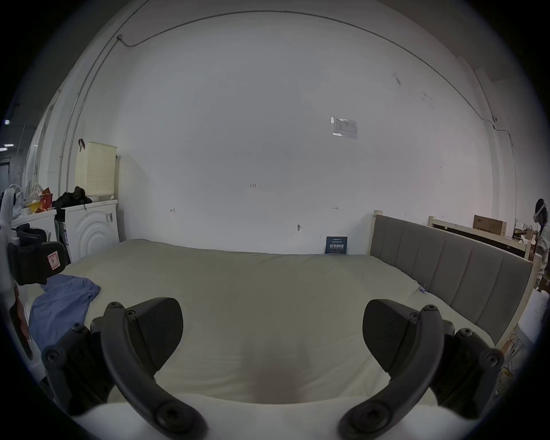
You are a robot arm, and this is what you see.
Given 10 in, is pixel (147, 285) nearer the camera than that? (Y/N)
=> N
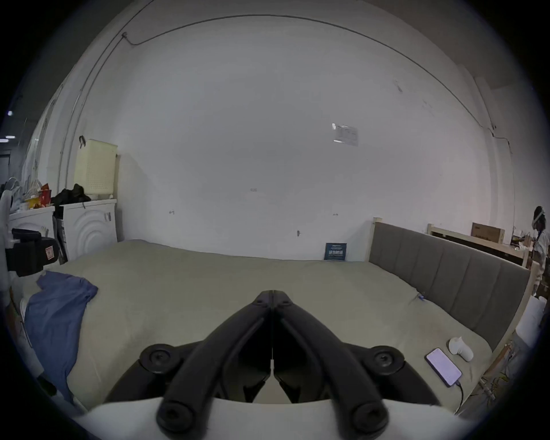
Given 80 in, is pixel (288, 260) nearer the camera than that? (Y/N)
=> Y
